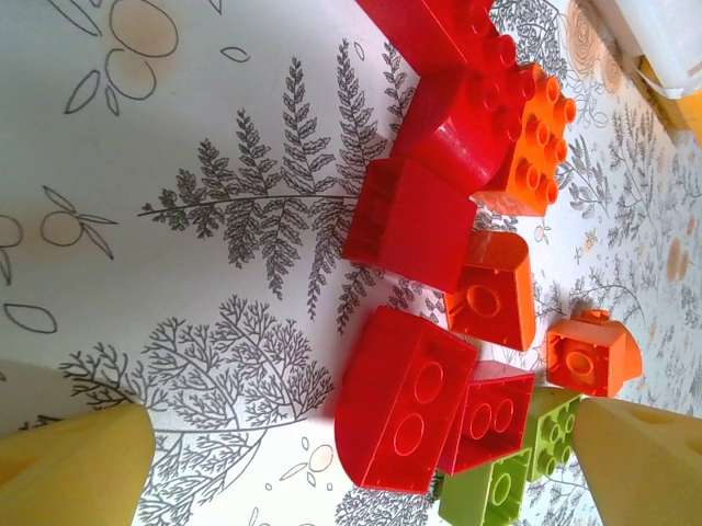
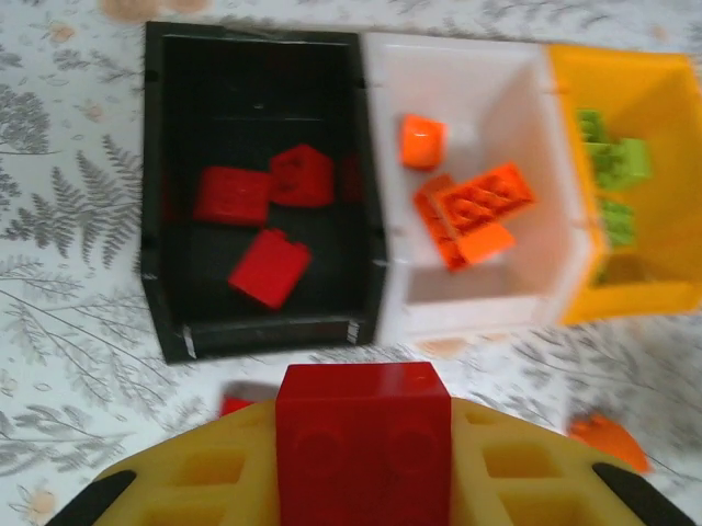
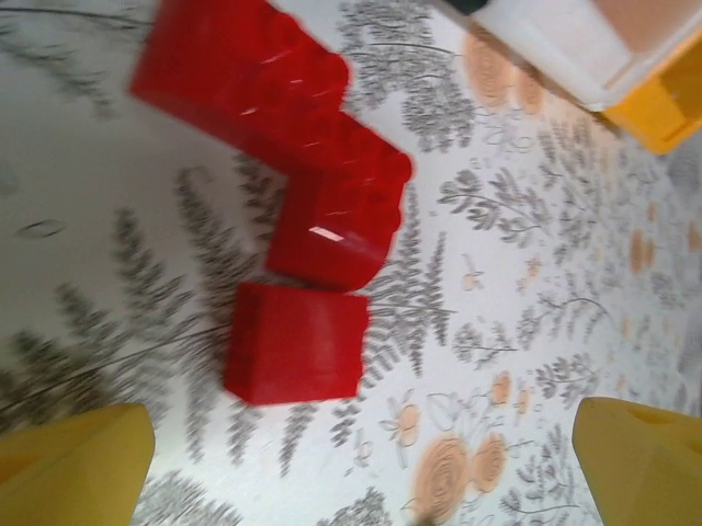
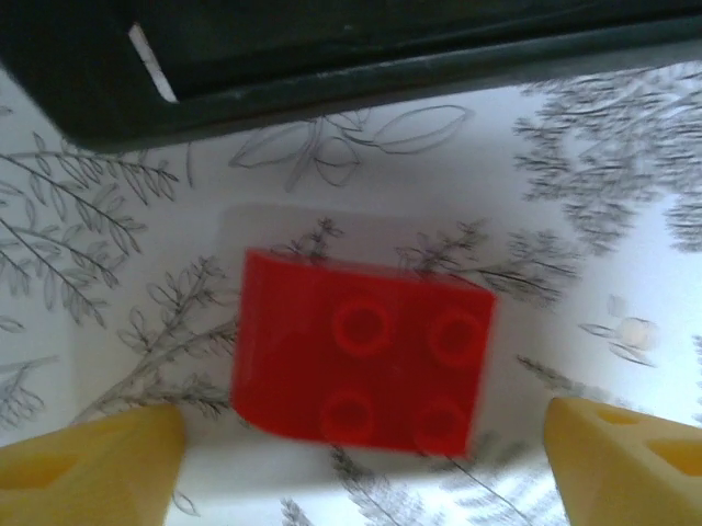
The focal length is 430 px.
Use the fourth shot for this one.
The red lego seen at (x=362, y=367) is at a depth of 2.9 inches.
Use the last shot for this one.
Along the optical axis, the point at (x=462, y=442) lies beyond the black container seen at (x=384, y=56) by 0.9 inches.
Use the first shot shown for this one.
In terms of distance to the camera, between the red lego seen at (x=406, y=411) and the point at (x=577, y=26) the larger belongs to the point at (x=577, y=26).
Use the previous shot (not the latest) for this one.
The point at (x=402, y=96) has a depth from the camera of 6.4 inches.
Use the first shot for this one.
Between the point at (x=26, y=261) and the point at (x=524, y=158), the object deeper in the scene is the point at (x=524, y=158).
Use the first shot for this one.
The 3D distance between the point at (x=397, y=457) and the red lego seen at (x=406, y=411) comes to 0.5 inches.
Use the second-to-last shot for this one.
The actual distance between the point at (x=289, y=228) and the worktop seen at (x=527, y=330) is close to 6.7 inches.
